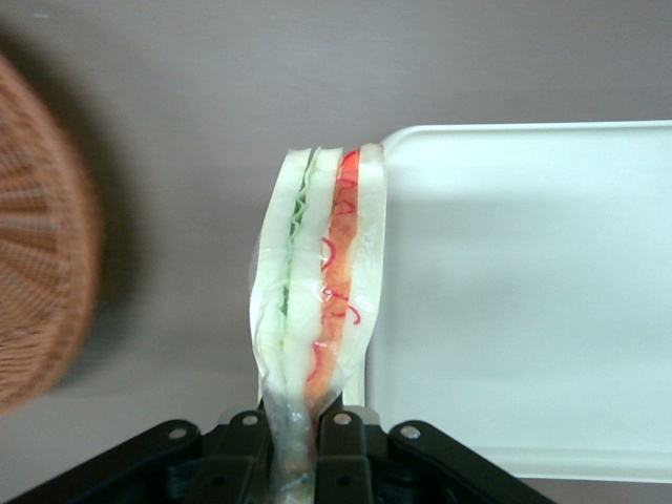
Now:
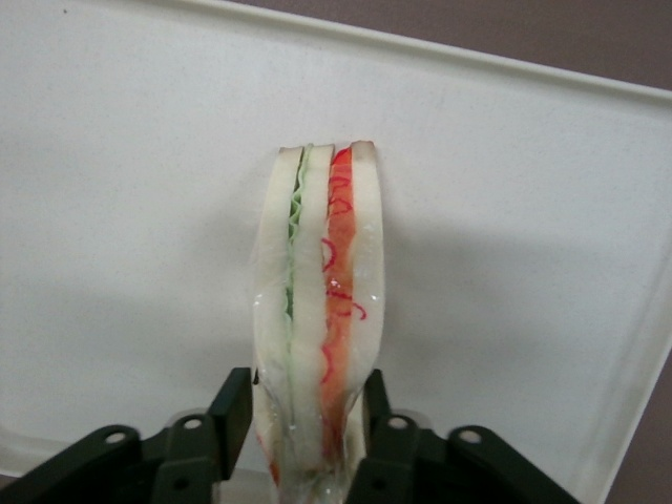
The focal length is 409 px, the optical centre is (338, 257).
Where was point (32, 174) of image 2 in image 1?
[423, 261]
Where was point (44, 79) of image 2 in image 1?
[435, 194]
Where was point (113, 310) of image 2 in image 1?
[478, 345]
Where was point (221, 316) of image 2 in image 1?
[561, 337]
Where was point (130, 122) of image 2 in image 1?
[496, 212]
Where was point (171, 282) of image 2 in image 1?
[523, 319]
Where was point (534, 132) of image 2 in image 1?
out of view
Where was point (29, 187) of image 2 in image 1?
[421, 269]
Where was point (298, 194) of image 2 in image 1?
moved
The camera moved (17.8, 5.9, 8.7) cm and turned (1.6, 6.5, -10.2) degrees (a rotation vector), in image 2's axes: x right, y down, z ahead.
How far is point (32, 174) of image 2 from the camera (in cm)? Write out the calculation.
Match in image 1: (423, 261)
Lens distortion: small
Corrected for the turn = (423, 261) rotated by (-1.6, -6.5, 10.2) degrees = (373, 283)
Parallax in x = 373 − 32 = 341 px
Pixels from centre = 373 − 338 = 35 px
Depth = (focal length × move right − pixels from centre × move ahead) / parallax = (409 × 17.8 − 35 × 8.7) / 341 = (7280.2 − 304.5) / 341 = 6975.7 / 341 = 20.5 cm
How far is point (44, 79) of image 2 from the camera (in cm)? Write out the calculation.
Match in image 1: (435, 194)
Lens distortion: small
Corrected for the turn = (435, 194) rotated by (-1.6, -6.5, 10.2) degrees = (395, 220)
Parallax in x = 395 − 44 = 351 px
Pixels from centre = 395 − 338 = 57 px
Depth = (focal length × move right − pixels from centre × move ahead) / parallax = (409 × 17.8 − 57 × 8.7) / 351 = (7280.2 − 495.9) / 351 = 6784.3 / 351 = 19.3 cm
